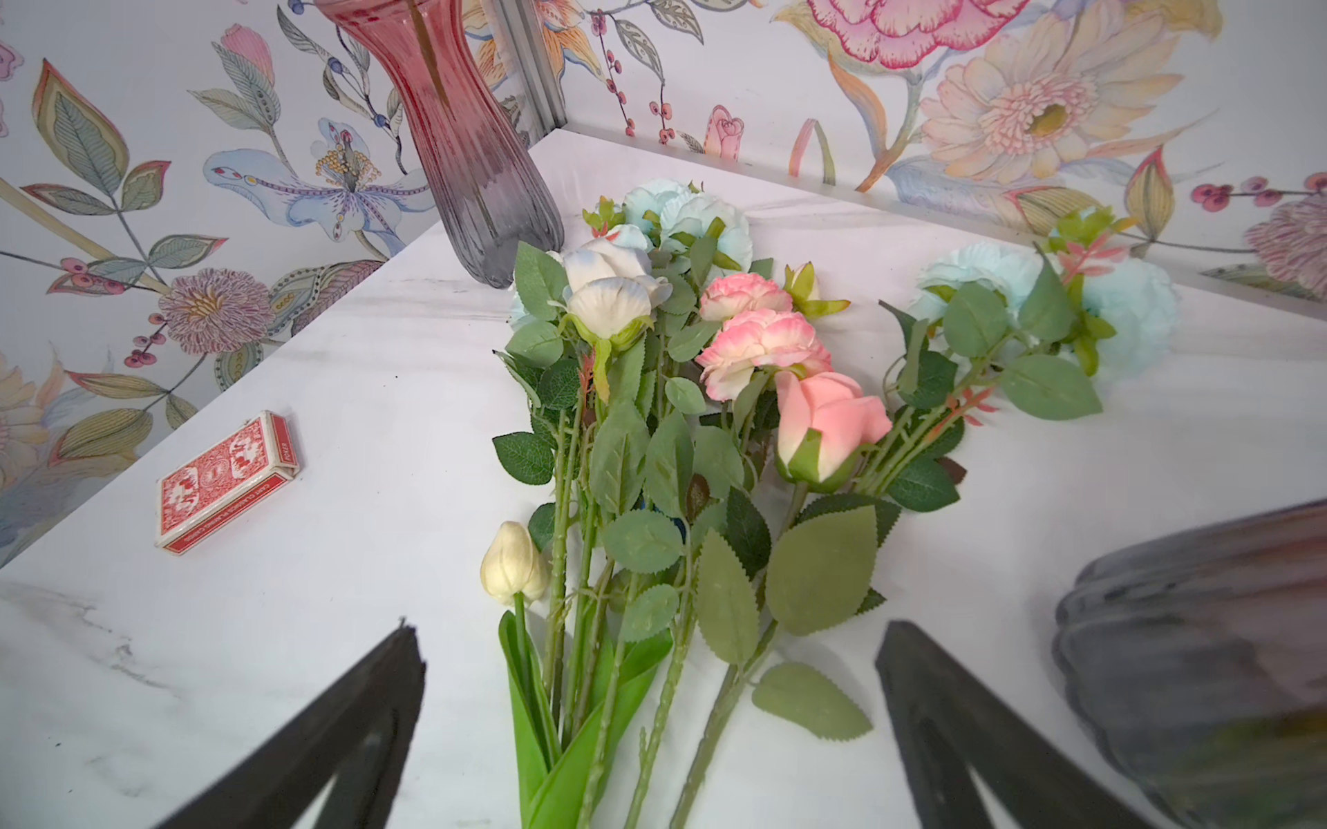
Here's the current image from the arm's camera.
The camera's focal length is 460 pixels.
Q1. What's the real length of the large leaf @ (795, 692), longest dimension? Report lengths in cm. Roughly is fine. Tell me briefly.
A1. The actual length of the large leaf @ (795, 692) is close to 5 cm.

